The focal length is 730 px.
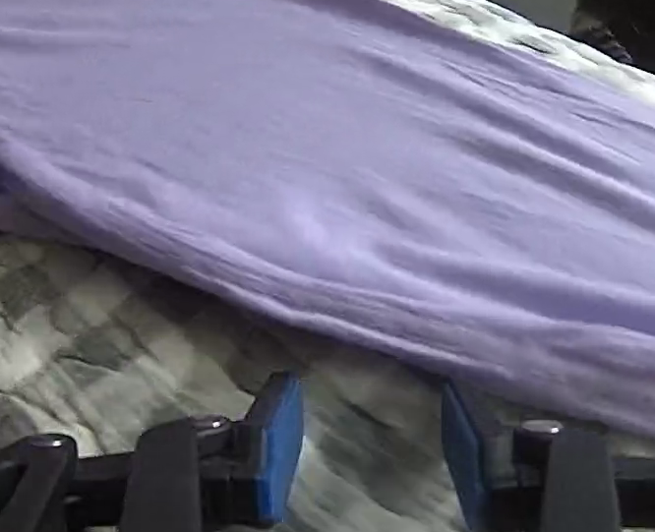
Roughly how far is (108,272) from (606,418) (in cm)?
13.6

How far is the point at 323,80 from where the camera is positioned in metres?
0.25

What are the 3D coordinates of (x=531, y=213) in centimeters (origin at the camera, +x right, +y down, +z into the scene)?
(5.8, -1.5, 20.3)

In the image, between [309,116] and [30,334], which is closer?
[30,334]

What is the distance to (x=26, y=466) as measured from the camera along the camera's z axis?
8.2cm

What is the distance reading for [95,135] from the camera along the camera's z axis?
8.99 inches

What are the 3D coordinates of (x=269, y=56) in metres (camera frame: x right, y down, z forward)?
(-0.021, -0.075, 0.257)

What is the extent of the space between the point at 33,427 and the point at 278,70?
0.483ft

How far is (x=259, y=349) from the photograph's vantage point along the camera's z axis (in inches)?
7.21

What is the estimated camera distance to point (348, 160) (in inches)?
8.60

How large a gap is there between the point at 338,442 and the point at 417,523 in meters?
0.03

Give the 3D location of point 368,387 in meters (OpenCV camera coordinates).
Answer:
(0.010, 0.029, 0.175)

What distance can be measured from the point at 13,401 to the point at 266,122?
117 mm

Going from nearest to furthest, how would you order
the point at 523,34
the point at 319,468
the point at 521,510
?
the point at 521,510 < the point at 319,468 < the point at 523,34

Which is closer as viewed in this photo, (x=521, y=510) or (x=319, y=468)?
(x=521, y=510)

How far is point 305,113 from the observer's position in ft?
0.77

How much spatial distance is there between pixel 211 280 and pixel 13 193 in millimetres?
73

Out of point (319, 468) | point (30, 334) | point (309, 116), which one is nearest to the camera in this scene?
point (319, 468)

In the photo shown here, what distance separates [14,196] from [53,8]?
11.6 cm

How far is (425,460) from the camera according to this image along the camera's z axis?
161 mm

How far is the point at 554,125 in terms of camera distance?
0.760ft

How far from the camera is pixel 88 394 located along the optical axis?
0.571 feet

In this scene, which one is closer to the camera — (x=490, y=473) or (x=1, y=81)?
(x=490, y=473)
